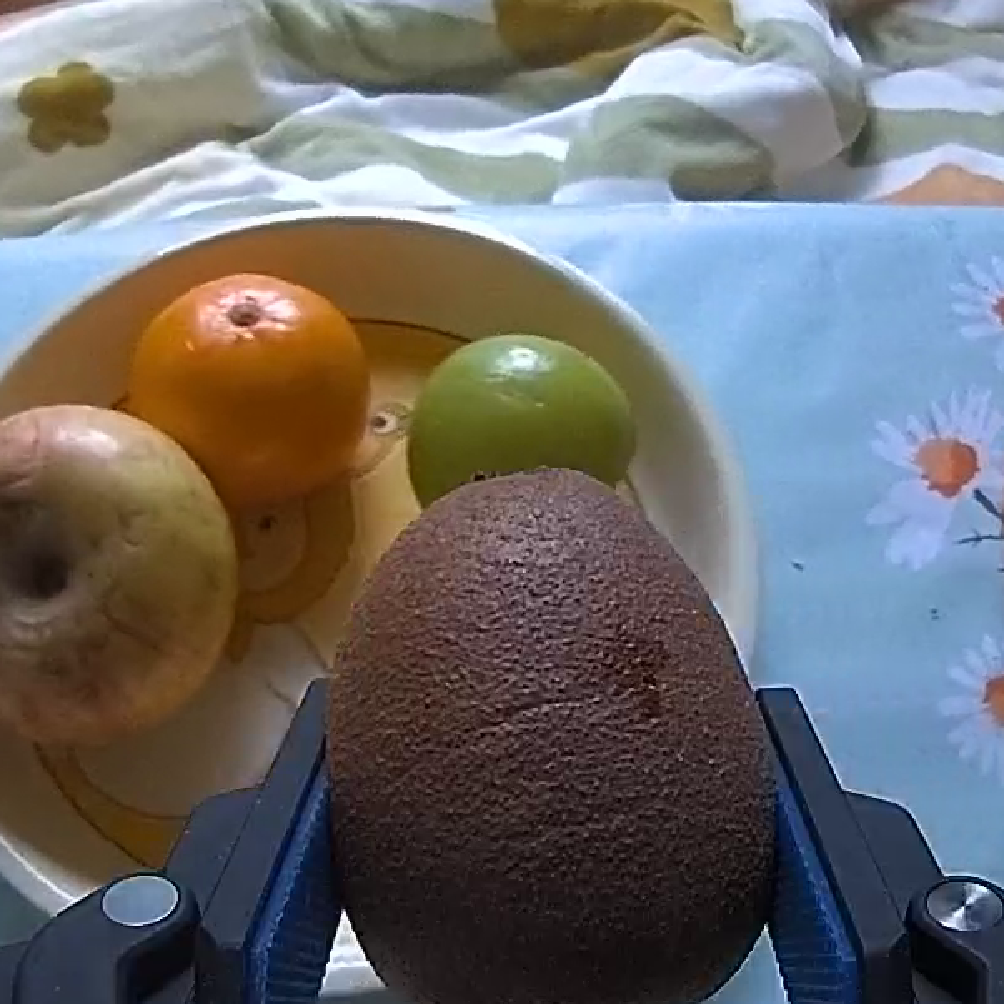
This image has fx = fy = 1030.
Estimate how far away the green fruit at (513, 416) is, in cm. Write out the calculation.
Actual size: about 4.9 cm
Edge pixels: (409, 424), (632, 407)
Size in the image = sqrt((632 - 409)^2 + (424 - 407)^2) = 224 px
Depth = focal length * actual size / size in the image = 1030 * 4.9 / 224 = 22.5 cm
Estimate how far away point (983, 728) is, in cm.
23.8
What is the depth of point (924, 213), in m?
0.348
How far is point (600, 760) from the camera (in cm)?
9.1
